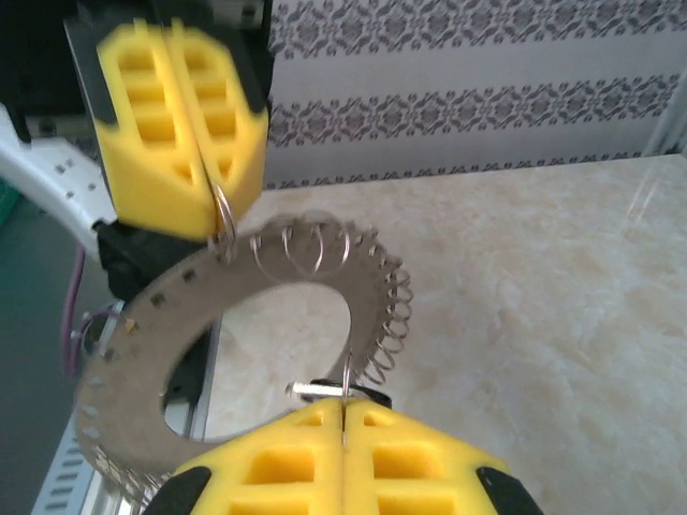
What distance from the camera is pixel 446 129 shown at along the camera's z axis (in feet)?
2.252

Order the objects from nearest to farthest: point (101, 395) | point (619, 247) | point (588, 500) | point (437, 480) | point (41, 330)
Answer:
point (437, 480)
point (101, 395)
point (588, 500)
point (41, 330)
point (619, 247)

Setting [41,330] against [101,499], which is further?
[41,330]

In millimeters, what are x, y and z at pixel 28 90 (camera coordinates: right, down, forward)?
(-109, -60, 145)

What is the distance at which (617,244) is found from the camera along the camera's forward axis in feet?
1.731

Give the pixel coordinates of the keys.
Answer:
(313,388)

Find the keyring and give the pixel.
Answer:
(370, 292)

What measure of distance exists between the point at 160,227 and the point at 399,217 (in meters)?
0.481

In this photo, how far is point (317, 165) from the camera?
70.9 centimetres

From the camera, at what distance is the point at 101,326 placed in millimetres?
470

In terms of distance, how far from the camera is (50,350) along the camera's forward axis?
1.461 ft

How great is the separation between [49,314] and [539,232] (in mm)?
608

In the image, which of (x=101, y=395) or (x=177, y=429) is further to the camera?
(x=177, y=429)

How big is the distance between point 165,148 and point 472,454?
11.5cm

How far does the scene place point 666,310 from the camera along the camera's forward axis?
0.448m

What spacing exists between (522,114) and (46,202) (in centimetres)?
66.1

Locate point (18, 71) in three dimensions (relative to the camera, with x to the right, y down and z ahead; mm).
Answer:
(-108, -63, 139)

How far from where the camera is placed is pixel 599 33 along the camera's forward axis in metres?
0.606

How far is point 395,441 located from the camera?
2.80 inches
